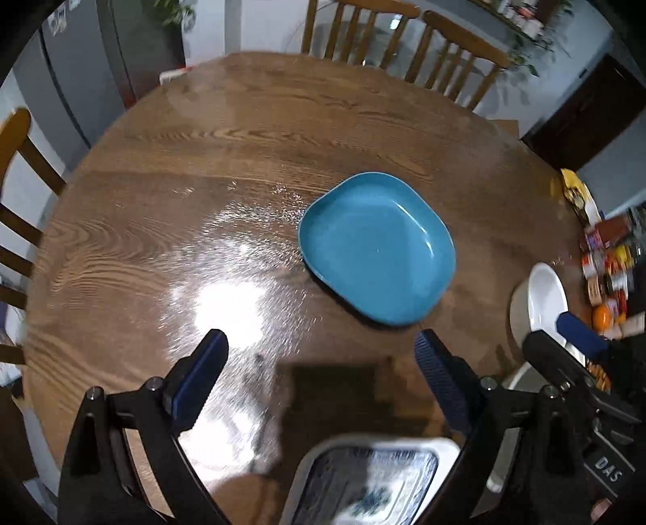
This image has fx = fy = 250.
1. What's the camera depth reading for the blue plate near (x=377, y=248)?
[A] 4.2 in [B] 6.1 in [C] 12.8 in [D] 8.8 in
D
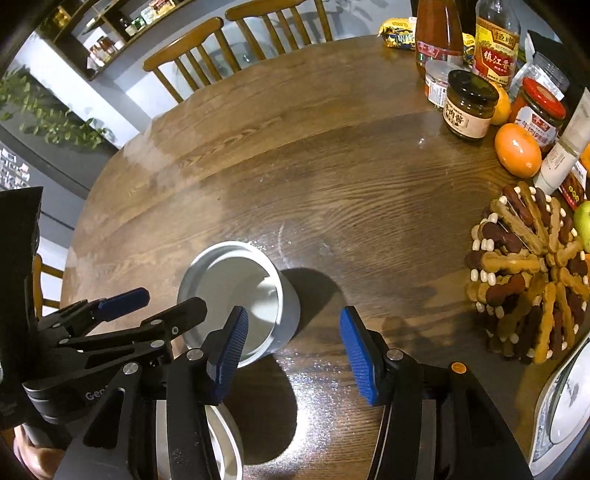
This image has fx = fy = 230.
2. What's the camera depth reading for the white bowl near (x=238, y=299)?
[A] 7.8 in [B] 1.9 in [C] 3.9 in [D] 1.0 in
A
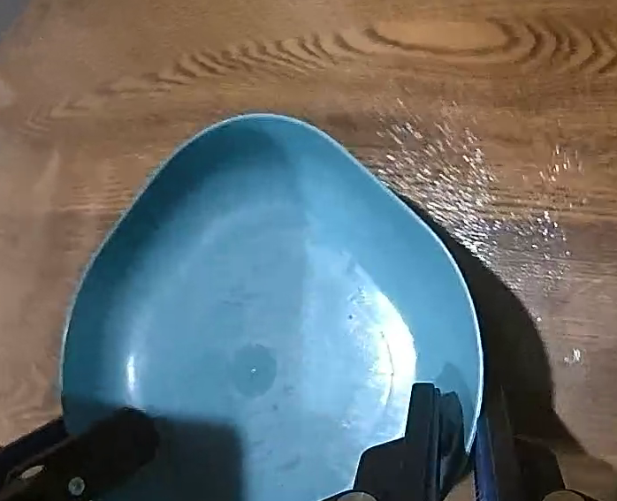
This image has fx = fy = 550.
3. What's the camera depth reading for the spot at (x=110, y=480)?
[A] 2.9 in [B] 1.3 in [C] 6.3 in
C
